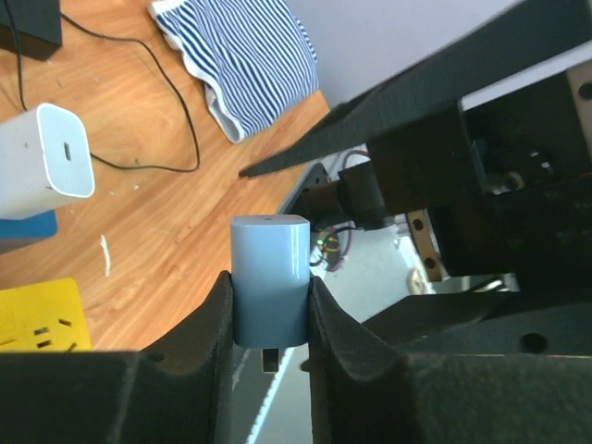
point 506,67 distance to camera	5.2 in.
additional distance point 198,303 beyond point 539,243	9.1 in.
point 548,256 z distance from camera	6.1 in.
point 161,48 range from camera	16.8 in.
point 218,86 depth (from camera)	18.3 in.
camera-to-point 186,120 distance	17.1 in.
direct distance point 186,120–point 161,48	3.2 in.
